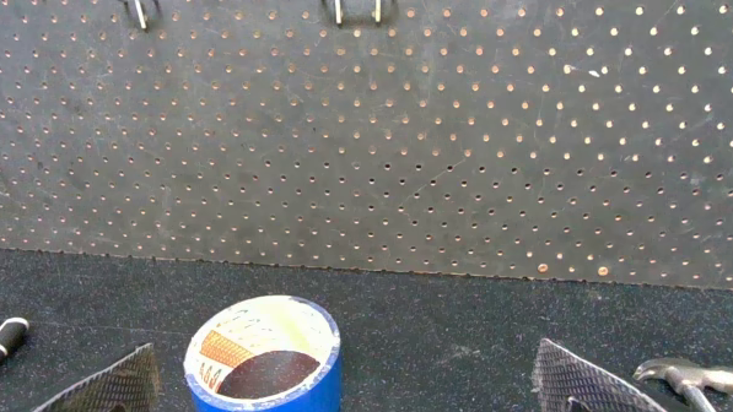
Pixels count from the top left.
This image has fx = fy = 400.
Hey, quick one: is the tape roll at pixel x=263, y=357 or the pegboard at pixel x=491, y=139 farther from the gripper's fingertips?
the pegboard

Compared with the hammer at pixel x=688, y=378, is the pegboard at pixel x=491, y=139 on the right or the left in the picture?
left

To widen the gap from the hammer at pixel x=688, y=378, which vertical direction should the gripper move in the picture?
up

Does a forward move of 19 cm take the gripper's fingertips past the hammer at pixel x=688, y=378? Reply YES or NO.
YES

